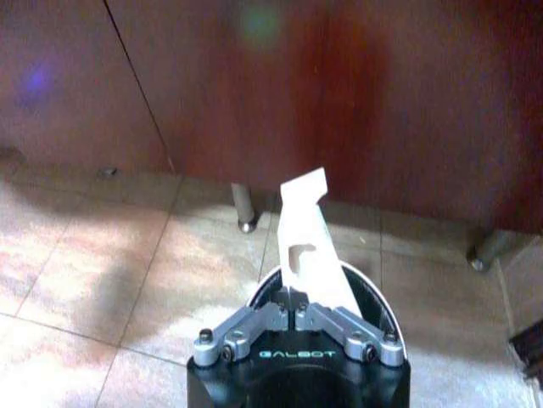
Does point (148, 123) appear deeper in the image than point (176, 85)? Answer yes or no.
Yes

What's the range from the camera to point (282, 154)?
50.5 cm

For this image, determine the depth of point (327, 76).
38.9 cm

please estimate depth for point (481, 314)
63.6 cm

